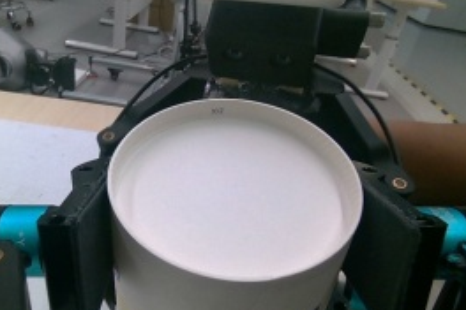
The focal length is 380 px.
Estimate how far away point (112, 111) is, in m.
0.522
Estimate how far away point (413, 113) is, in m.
2.470
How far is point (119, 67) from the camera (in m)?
2.277
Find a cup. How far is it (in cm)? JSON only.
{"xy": [230, 226], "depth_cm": 8.2}
